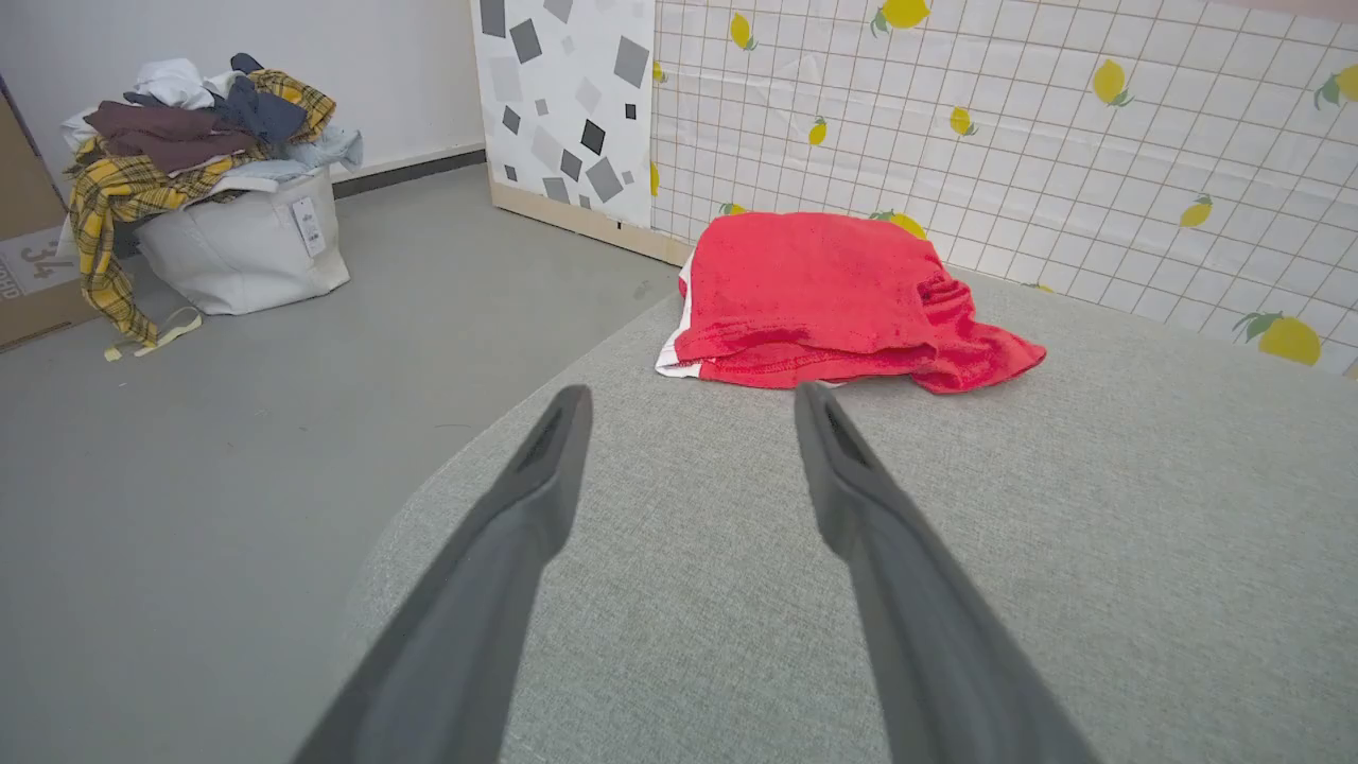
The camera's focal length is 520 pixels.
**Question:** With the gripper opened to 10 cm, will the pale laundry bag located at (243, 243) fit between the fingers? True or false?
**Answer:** False

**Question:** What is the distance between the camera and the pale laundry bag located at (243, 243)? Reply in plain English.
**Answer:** From the viewpoint of this photo, the pale laundry bag located at (243, 243) is 934 mm away.

